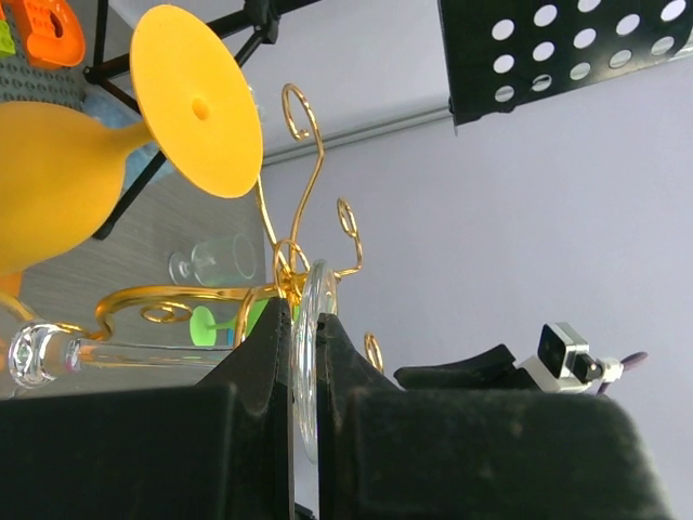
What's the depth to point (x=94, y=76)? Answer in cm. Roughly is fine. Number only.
55
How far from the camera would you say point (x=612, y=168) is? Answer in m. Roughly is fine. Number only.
0.92
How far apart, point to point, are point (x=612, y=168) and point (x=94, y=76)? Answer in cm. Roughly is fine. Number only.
90
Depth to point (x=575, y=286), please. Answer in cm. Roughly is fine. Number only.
89
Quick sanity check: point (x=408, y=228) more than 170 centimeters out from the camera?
No
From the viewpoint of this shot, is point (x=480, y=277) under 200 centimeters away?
Yes
